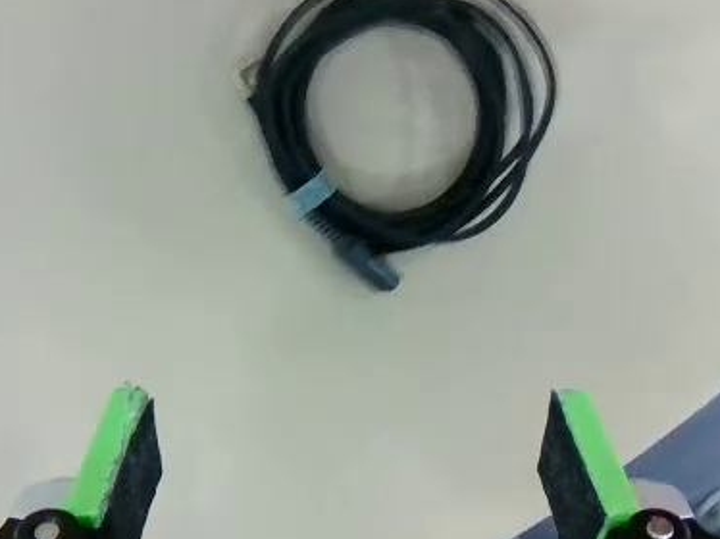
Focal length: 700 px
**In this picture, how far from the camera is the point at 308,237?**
12.7 inches.

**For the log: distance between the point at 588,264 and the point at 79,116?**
10.3 inches.

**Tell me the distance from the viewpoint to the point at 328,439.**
14.2 inches.

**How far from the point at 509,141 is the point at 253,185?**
4.8 inches.

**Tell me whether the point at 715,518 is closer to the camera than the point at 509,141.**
No.

